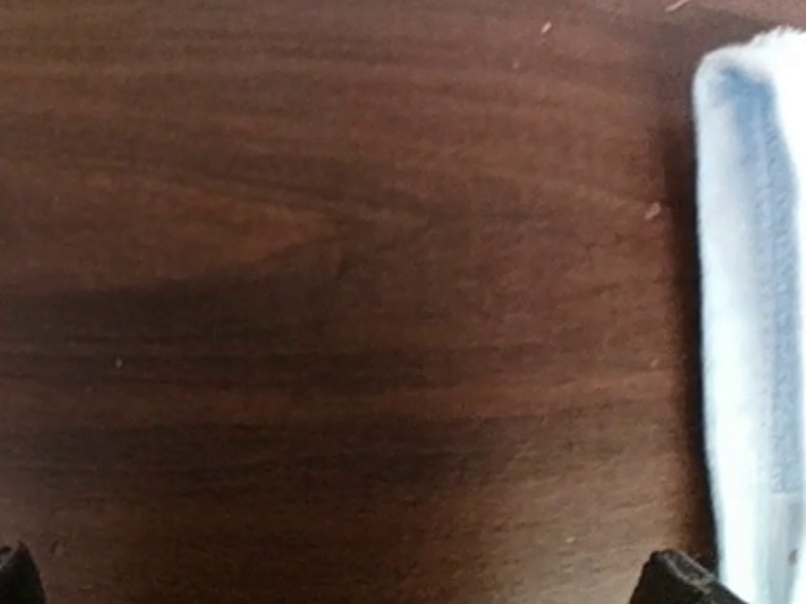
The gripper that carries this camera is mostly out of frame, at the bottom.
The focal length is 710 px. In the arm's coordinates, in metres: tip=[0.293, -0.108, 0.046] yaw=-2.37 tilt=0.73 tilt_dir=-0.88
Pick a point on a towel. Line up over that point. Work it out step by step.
Towel: pixel (800, 412)
Going straight down, the gripper lands at: (322, 564)
Offset right in the picture: about 0.106 m
Offset up in the picture: about 0.024 m
Picture right, in the arm's axes = (cos(yaw), sin(yaw)) = (cos(-2.37), sin(-2.37)) = (-0.717, -0.697)
Picture up, in the arm's axes = (-sin(yaw), cos(yaw)) = (0.697, -0.717)
Move = offset right * picture right + offset up * picture up = 0.106 * (-0.717, -0.697) + 0.024 * (0.697, -0.717) = (-0.059, -0.091) m
Target = tip + move = (0.293, -0.108) + (-0.059, -0.091) = (0.234, -0.199) m
Length of the move = sqrt((-0.059)^2 + (-0.091)^2) = 0.108 m
Lined up already (within 0.02 m)? 0.108 >= 0.02, so no
